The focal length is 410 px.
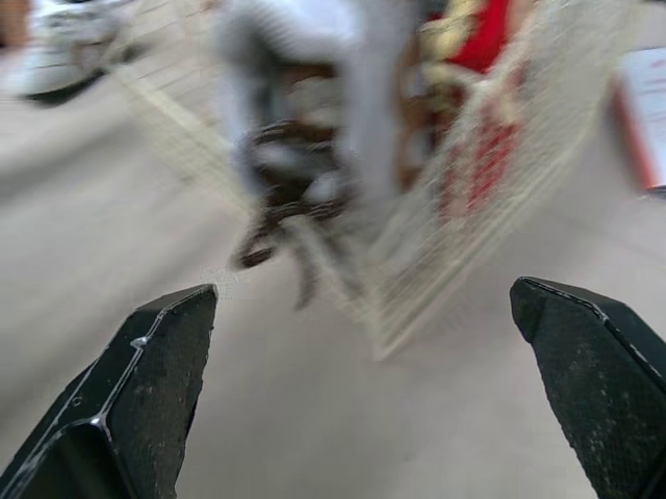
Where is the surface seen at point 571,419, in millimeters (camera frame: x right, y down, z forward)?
(47, 33, 79)

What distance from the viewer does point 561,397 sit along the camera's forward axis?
8.2 cm

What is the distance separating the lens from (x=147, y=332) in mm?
69

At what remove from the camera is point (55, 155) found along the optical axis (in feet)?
1.30

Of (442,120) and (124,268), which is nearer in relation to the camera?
(442,120)

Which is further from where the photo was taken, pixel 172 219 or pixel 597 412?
pixel 172 219

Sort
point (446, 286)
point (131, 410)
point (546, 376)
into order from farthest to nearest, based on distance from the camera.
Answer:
1. point (446, 286)
2. point (546, 376)
3. point (131, 410)

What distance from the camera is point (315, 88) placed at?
0.12m

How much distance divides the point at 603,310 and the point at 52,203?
0.41 meters

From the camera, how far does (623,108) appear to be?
12.57 inches

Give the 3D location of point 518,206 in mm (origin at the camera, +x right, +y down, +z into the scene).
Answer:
(133, -33, 288)

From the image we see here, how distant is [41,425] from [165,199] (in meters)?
0.31

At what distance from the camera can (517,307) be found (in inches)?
3.86

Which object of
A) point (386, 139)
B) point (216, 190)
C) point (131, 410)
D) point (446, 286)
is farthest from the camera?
point (216, 190)

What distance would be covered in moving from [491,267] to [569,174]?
11.3cm

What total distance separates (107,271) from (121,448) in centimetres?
27.6

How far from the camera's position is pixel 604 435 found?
6.9 centimetres

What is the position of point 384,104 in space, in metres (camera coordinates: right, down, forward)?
(0.016, -0.046, 0.125)

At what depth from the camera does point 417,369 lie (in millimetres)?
229

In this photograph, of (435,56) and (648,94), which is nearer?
(435,56)

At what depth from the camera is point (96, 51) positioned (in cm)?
47.6

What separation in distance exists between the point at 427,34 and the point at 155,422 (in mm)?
137
